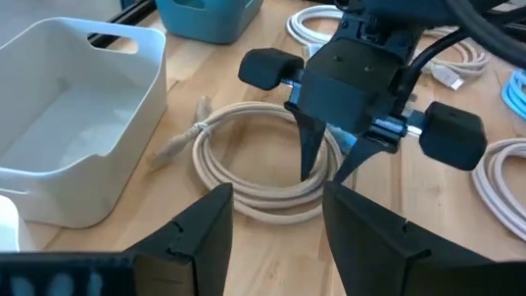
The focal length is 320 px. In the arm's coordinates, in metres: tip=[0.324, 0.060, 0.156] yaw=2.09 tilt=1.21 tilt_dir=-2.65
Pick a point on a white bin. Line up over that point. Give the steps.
White bin: pixel (47, 115)
Going straight down, the gripper lands: below the image
Error right in the image ≈ -0.221 m
Error up in the image ≈ 0.204 m
Image right, in the arm's axes = (cos(yaw), sin(yaw)) = (cos(2.09), sin(2.09)) = (-0.496, 0.868)
Image up, in the arm's axes = (-sin(yaw), cos(yaw)) = (-0.868, -0.496)
Move = error right × image right + error up × image up = -0.221 × (-0.496, 0.868) + 0.204 × (-0.868, -0.496) = (-0.067, -0.293) m
Goal = tip + move = (0.324, 0.060) + (-0.067, -0.293) = (0.257, -0.233) m
Distance to move = √((-0.067)² + (-0.293)²) = 0.301 m
Lined up already (within 0.02 m)? 0.301 ≥ 0.02, so no
